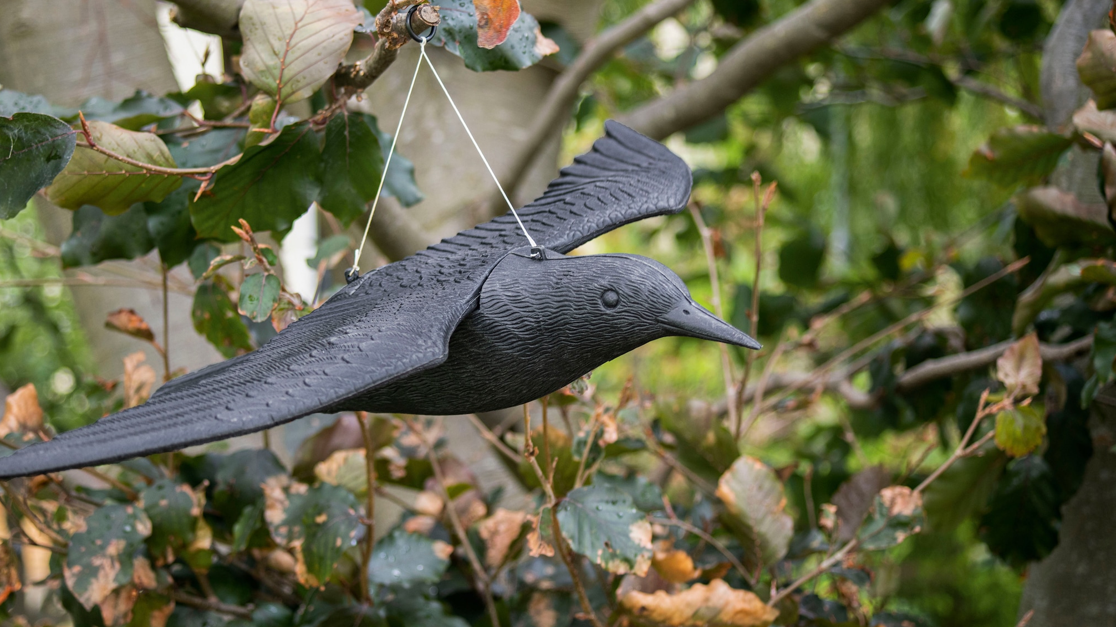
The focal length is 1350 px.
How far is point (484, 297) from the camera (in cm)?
73.6
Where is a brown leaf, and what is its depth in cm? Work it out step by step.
Position in the image: (700, 611)
Edges: (621, 608), (778, 613)
Span in the image = sqrt((778 - 621)**2 + (613 - 608)**2) = 157 px
Actual span ~ 10.9 cm
Distance = focal length * actual span / span in the image = 1350 * 10.9 / 157 = 93.7 cm
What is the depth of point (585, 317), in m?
0.728
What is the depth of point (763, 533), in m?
1.052
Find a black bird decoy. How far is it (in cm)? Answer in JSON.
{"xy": [442, 321], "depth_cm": 68.8}
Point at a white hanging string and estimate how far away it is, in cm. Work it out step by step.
Position in the image: (395, 139)
Edges: (352, 279), (429, 35)
Span in the image = sqrt((429 - 352)**2 + (279 - 35)**2) = 256 px
Actual span ~ 15.3 cm
Distance = focal length * actual span / span in the image = 1350 * 15.3 / 256 = 80.7 cm
